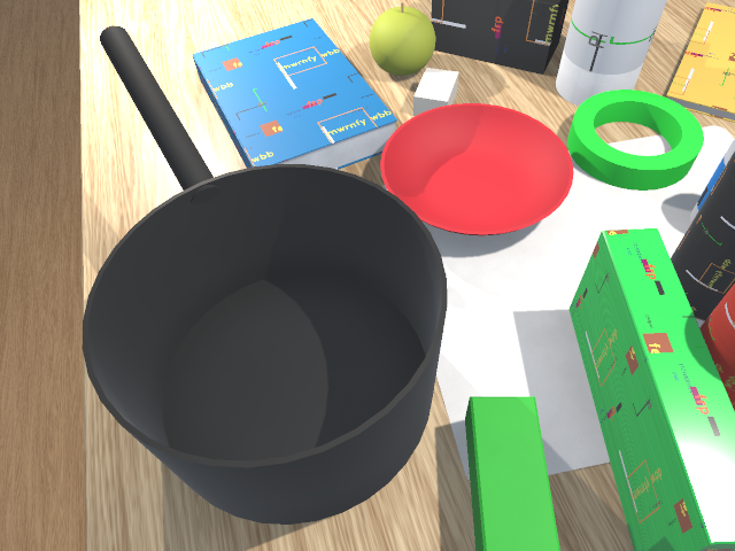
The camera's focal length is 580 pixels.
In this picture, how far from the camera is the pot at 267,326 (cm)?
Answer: Roughly 43.7 cm from the viewpoint.
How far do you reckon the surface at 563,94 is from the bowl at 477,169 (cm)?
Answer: Somewhere around 14.5 cm.
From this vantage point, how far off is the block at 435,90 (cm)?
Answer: About 56.8 cm.
